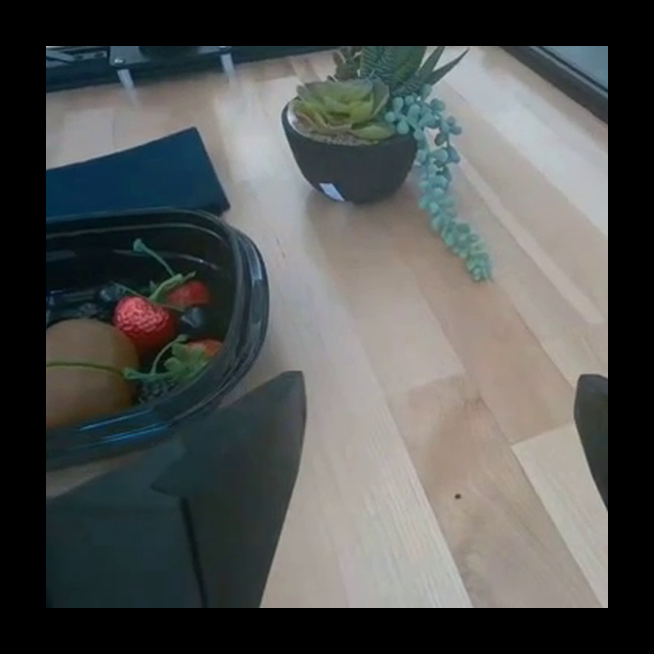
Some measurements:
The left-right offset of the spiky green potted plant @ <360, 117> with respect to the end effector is 30 mm to the left.
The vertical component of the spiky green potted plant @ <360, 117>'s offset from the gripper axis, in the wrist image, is 67 mm up.
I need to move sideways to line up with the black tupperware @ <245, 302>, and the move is 81 mm to the left.
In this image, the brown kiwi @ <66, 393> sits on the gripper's left.
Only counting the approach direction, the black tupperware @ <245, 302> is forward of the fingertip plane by 137 mm.
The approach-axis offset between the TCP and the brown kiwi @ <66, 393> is 100 mm.
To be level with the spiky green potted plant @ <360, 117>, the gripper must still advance 249 mm.
